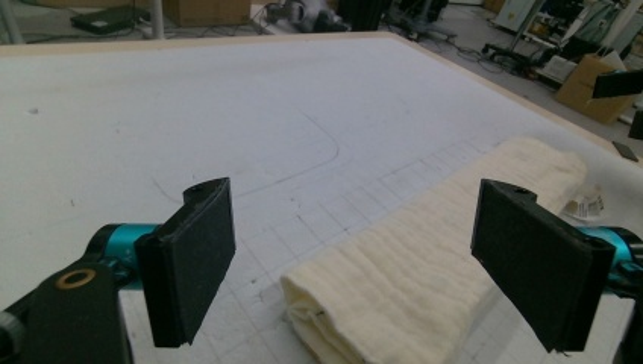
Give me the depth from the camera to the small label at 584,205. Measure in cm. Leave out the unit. 29.3
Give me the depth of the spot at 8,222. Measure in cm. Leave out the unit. 16.4
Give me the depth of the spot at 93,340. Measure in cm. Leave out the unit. 4.7
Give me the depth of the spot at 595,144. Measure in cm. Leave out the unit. 40.9
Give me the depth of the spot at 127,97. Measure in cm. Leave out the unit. 26.7
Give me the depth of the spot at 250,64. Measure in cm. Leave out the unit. 36.7
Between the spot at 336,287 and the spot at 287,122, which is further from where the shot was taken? spot at 287,122
